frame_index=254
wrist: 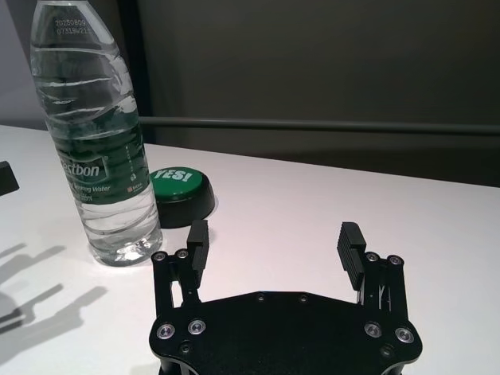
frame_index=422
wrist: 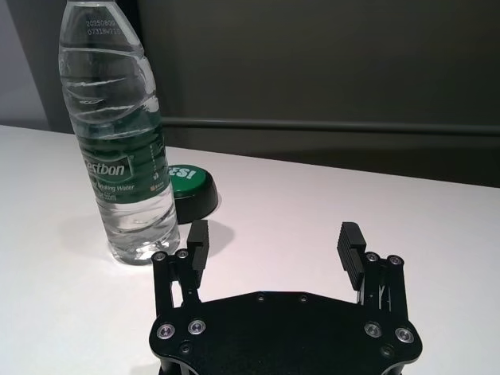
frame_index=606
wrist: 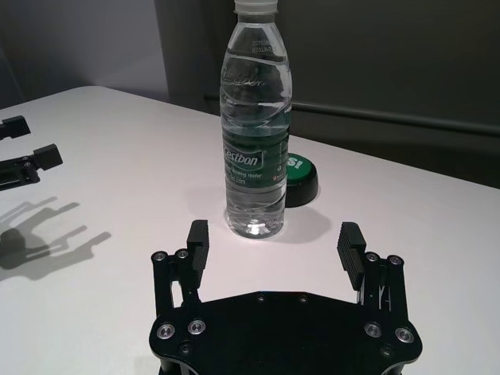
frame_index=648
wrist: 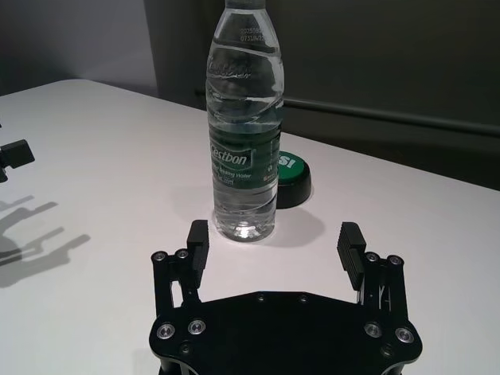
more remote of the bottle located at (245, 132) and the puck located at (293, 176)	the puck
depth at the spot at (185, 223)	33.7 cm
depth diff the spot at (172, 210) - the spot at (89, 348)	13.1 cm
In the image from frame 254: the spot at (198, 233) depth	16.4 cm
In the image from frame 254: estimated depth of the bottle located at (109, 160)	21.9 cm
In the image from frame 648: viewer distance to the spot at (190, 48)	74.9 cm
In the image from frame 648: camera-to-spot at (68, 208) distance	35.4 cm
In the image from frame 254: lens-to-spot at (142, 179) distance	24.4 cm
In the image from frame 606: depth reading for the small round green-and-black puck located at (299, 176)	37.0 cm
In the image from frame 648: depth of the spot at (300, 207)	36.3 cm
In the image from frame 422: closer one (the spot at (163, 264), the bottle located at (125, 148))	the spot at (163, 264)
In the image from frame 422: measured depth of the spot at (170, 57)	88.4 cm
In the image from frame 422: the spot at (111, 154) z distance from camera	21.7 cm
